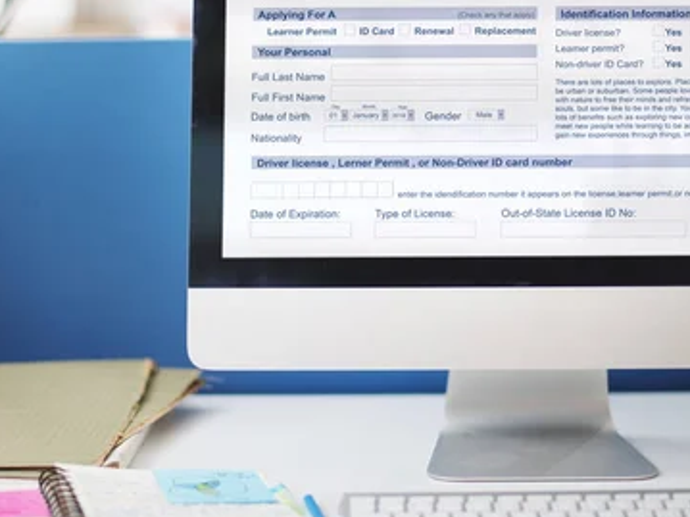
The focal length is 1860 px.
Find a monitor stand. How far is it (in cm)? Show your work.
Location: (533, 429)
Edge pixels: (444, 423), (654, 466)
Apparent size = sqrt((654 - 444)**2 + (466 - 423)**2) = 214 px
True size ~ 17.9 cm
Depth = focal length * true size / apparent size = 1860 * 17.9 / 214 = 155.6 cm
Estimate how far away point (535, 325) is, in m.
1.483
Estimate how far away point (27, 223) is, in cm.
177.8
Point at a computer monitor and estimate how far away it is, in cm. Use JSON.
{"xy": [541, 129], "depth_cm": 149.2}
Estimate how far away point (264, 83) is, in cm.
149.4
